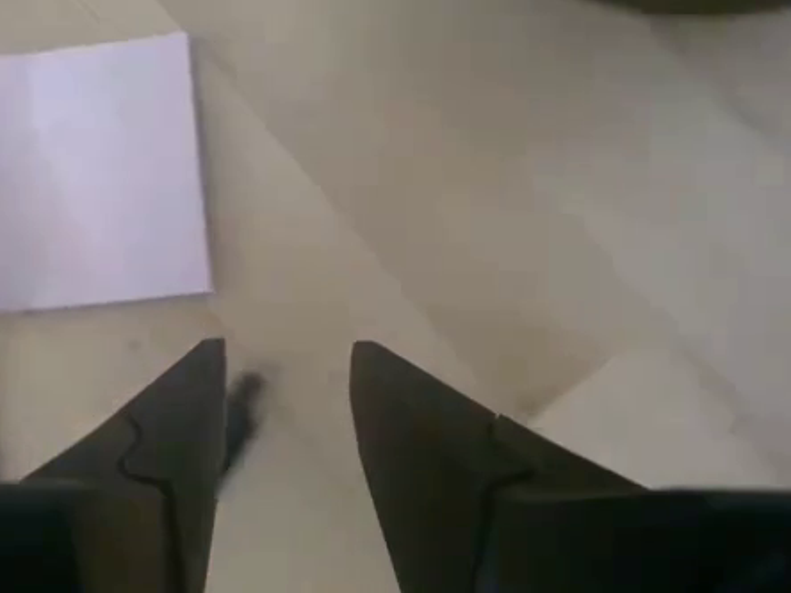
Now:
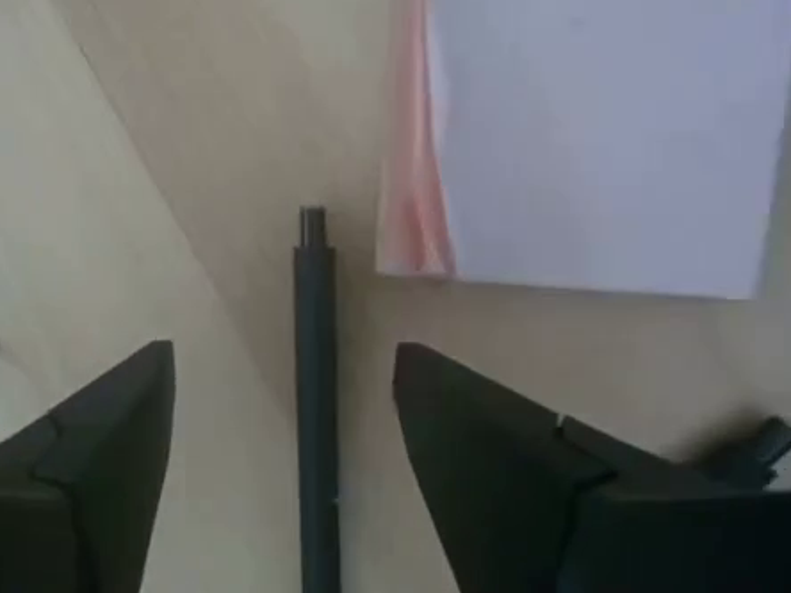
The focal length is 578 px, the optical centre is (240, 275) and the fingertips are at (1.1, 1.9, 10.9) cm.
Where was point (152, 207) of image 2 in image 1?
out of view
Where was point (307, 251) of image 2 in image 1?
out of view
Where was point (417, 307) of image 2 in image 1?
[19, 337]
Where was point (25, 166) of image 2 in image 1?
out of view
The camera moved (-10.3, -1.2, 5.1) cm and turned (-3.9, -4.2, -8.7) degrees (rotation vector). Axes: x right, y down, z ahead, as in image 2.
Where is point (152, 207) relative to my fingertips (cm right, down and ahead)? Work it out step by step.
Same point in image 1: out of view, so can't triangulate
Depth ≈ 15.8 cm
Right of the camera = (x - centre x) * depth / focal length = (152 - 240) * 15.8 / 578 = -2.4 cm
Down from the camera = (y - centre y) * depth / focal length = (207 - 275) * 15.8 / 578 = -1.9 cm
From the fingertips = (right, down, depth) - fingertips = (-2.4, -1.9, 15.8) - (1.1, 1.9, 10.9) = (-3.5, -3.8, 4.9) cm
Between the fingers? no
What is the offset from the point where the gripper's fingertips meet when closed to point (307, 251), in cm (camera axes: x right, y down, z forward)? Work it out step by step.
Same point in image 1: out of view, so can't triangulate
Depth ≈ 14.1 cm
Right of the camera = (x - centre x) * depth / focal length = (307 - 240) * 14.1 / 578 = 1.6 cm
Down from the camera = (y - centre y) * depth / focal length = (251 - 275) * 14.1 / 578 = -0.6 cm
From the fingertips = (right, down, depth) - fingertips = (1.6, -0.6, 14.1) - (1.1, 1.9, 10.9) = (0.5, -2.5, 3.2) cm
Between the fingers? no
